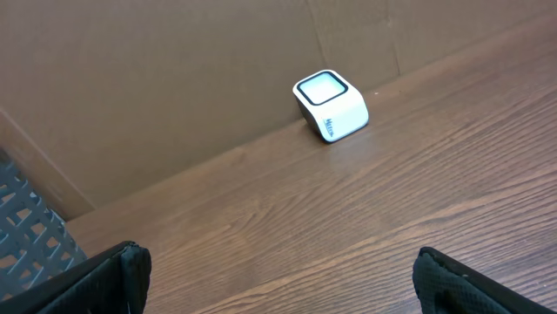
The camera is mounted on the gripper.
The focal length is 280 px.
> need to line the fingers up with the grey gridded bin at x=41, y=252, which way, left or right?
Left.
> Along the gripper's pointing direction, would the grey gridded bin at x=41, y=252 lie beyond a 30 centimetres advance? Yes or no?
No.
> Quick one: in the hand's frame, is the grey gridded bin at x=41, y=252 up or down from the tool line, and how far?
Down by 13.5 centimetres.
